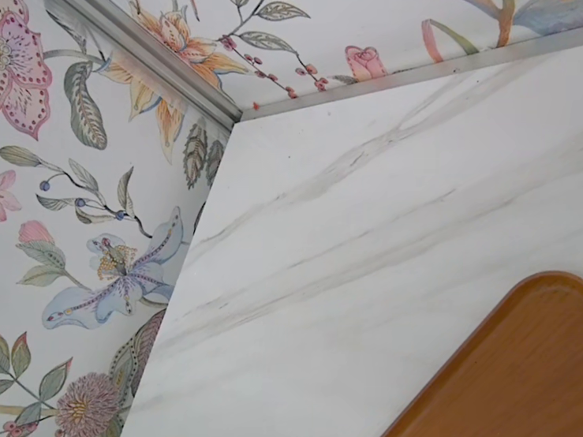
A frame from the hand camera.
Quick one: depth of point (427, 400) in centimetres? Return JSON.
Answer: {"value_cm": 40.3}
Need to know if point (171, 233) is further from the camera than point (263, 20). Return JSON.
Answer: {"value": true}
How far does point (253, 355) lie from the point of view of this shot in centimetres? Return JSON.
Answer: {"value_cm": 57.0}
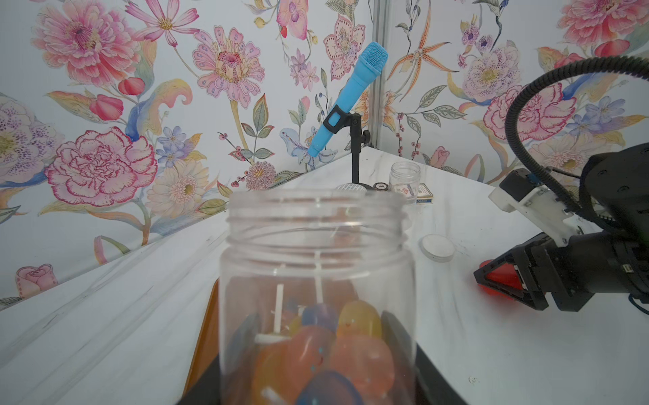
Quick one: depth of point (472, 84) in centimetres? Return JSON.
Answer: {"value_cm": 60.0}
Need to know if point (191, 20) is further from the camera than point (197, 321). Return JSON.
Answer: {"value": true}
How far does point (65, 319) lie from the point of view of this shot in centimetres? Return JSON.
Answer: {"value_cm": 34.7}
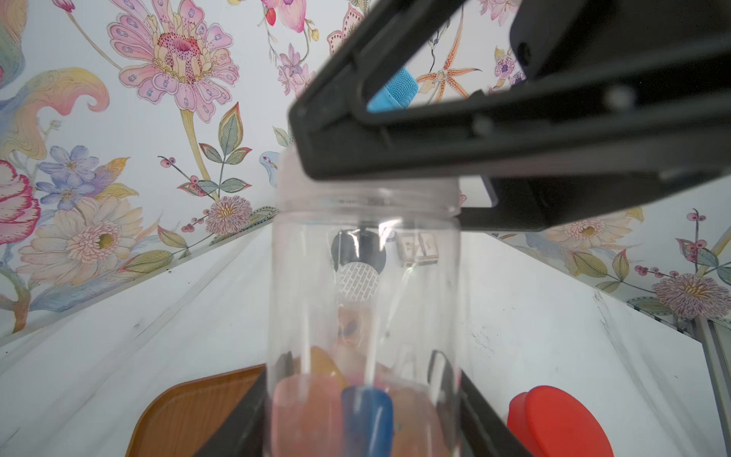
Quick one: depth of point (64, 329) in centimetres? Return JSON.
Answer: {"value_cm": 33.4}
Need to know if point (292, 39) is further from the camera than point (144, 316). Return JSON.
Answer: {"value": true}
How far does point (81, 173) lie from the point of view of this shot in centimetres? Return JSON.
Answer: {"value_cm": 32.8}
